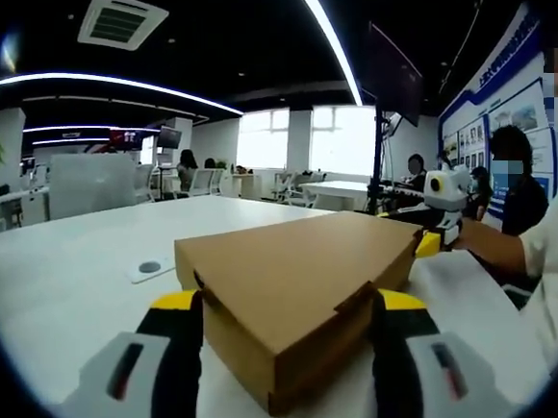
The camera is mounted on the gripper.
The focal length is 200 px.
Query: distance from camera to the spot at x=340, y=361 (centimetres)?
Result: 14 centimetres
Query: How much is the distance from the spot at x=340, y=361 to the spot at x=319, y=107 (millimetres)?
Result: 5381 millimetres
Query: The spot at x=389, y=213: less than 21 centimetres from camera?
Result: no
